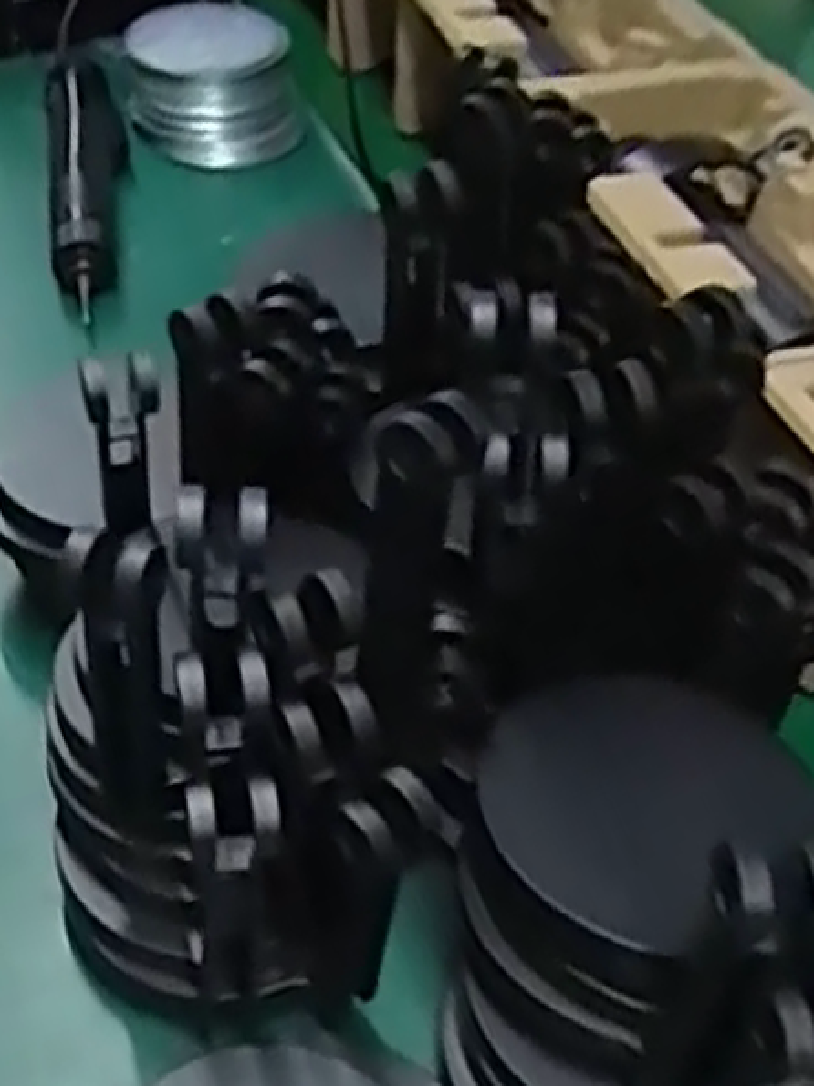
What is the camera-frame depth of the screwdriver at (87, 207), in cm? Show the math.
Edges: (85, 56), (91, 323)
Physical size across the line of sight ≈ 15.2 cm
Apparent size = √((91 − 85)² + (323 − 56)²) = 267 px
Focal length ≈ 1400 px
Distance = focal length × physical size ÷ apparent size = 1400 × 15.2 ÷ 267 = 79.7 cm
